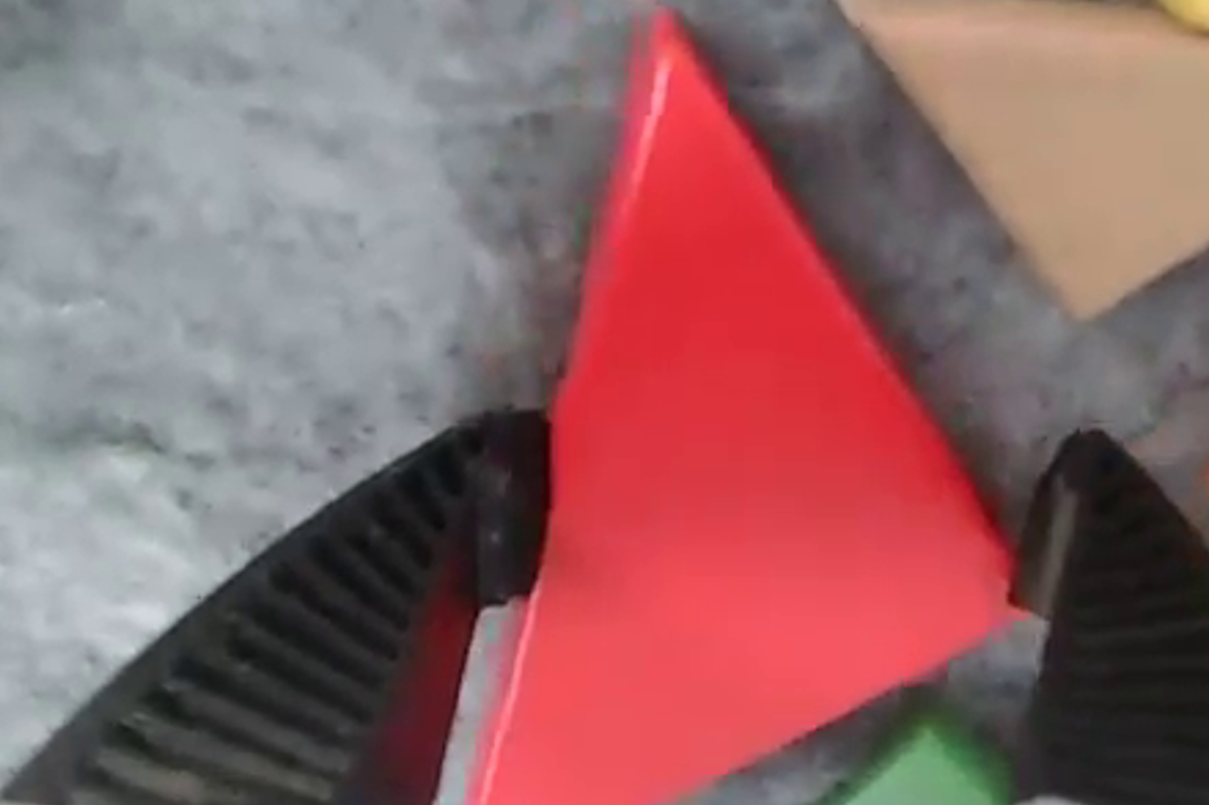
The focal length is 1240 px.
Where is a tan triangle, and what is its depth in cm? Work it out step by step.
Position in the image: (1122, 141)
Endpoints: (1127, 294), (1157, 13)
Apparent span = √((1157 - 1127)² + (294 - 13)²) = 283 px
Real span ≈ 2.3 cm
Distance = focal length × real span / apparent span = 1240 × 2.3 / 283 = 10.1 cm
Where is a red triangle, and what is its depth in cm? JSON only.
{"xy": [737, 498], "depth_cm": 11.3}
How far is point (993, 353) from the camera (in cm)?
11.1
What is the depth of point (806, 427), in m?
0.11
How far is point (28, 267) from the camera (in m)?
0.11
